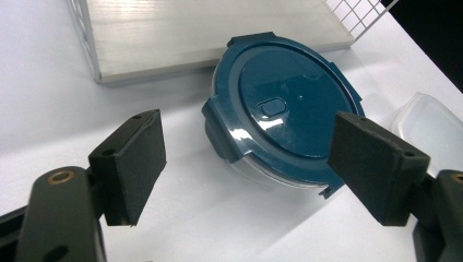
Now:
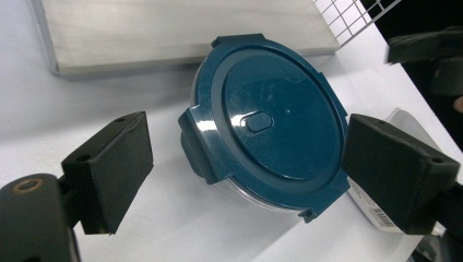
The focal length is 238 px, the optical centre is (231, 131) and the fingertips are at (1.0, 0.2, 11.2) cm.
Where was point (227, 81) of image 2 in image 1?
[243, 74]
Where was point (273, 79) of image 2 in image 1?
[285, 70]
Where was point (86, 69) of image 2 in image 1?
[123, 76]
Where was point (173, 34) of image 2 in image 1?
[194, 41]
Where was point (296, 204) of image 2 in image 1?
[315, 179]
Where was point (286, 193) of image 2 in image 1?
[305, 169]
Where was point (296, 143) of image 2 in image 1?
[310, 125]
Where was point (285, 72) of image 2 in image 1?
[297, 64]
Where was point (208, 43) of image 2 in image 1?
[224, 45]
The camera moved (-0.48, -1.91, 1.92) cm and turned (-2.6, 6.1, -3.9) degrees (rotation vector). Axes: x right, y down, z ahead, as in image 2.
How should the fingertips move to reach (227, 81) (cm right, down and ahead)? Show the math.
Same point in image 1: (243, 74)
Lens distortion: small
Corrected for the turn = (243, 74) rotated by (2.6, -6.1, 3.9) degrees = (222, 63)
Parallax in y = 63 − 81 = -18 px
Pixels from centre = 63 − 131 = -68 px
Depth = (focal length × move down − pixels from centre × move ahead) / parallax = (238 × (-1.91) − (-68) × 1.92) / (-18) = (-454.58 − (-130.56)) / (-18) = -324.02 / (-18) = 18.0 cm
Right of the camera = (x − centre x) × depth / focal length = (227 − 231) × 18.0 / 238 = -0.3 cm
Down from the camera = (y − centre y) × depth / focal length = (81 − 131) × 18.0 / 238 = -3.8 cm
From the fingertips = (right, down, depth) − fingertips = (-0.3, -3.8, 18.0) − (1.0, 0.2, 11.2) = (-1.3, -4.0, 6.8) cm
Would closing now pinch that exact spot? no
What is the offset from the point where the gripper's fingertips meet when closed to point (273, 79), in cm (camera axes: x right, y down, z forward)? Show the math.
Same point in image 1: (285, 70)
Lens distortion: small
Corrected for the turn = (285, 70) rotated by (2.6, -6.1, 3.9) degrees = (264, 63)
Parallax in y = 63 − 79 = -16 px
Pixels from centre = 63 − 131 = -68 px
Depth = (focal length × move down − pixels from centre × move ahead) / parallax = (238 × (-1.91) − (-68) × 1.92) / (-16) = (-454.58 − (-130.56)) / (-16) = -324.02 / (-16) = 20.3 cm
Right of the camera = (x − centre x) × depth / focal length = (273 − 231) × 20.3 / 238 = 3.6 cm
Down from the camera = (y − centre y) × depth / focal length = (79 − 131) × 20.3 / 238 = -4.4 cm
From the fingertips = (right, down, depth) − fingertips = (3.6, -4.4, 20.3) − (1.0, 0.2, 11.2) = (2.6, -4.6, 9.1) cm
Would closing now pinch that exact spot? no
